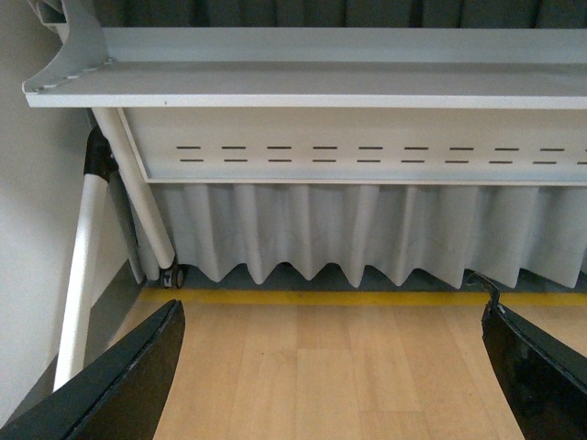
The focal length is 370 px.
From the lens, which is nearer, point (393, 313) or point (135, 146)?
point (135, 146)

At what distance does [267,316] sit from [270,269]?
12.1cm

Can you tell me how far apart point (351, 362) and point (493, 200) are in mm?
473

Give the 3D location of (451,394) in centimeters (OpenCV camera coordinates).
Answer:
(29.3, 31.3, 67.2)

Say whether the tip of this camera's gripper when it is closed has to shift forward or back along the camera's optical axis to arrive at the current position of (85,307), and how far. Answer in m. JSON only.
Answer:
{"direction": "forward", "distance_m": 0.468}

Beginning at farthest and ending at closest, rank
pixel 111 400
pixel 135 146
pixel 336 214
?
pixel 336 214 → pixel 135 146 → pixel 111 400

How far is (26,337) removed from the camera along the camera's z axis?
59.2cm

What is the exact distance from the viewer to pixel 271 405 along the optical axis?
0.663 m

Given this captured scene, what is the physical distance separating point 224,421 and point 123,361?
2.128 feet

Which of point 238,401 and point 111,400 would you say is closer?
point 111,400

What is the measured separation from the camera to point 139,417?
3.05 inches

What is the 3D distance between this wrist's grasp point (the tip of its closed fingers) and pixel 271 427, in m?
0.621

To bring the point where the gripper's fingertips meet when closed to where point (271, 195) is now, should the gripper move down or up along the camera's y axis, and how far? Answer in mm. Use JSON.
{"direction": "up", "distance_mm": 86}

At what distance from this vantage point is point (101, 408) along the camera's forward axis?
0.211 ft

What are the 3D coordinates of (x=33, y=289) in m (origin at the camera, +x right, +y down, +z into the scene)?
(-0.468, 0.115, 0.653)

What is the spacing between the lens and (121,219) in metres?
0.827

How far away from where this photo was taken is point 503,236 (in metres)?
0.834

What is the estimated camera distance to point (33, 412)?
0.205 ft

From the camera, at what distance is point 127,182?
0.714m

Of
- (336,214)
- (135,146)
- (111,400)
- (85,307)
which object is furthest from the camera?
(336,214)

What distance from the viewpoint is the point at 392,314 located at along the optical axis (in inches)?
33.55

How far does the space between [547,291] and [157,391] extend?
104.5 cm

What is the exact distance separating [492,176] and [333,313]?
45.3 centimetres

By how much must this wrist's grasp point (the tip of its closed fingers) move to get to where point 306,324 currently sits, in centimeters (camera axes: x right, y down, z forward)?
(2.2, 20.3, 73.0)

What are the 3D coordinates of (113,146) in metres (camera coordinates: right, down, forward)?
(-0.324, -0.142, 0.654)

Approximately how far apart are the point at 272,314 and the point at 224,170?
0.352 m

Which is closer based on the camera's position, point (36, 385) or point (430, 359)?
point (36, 385)
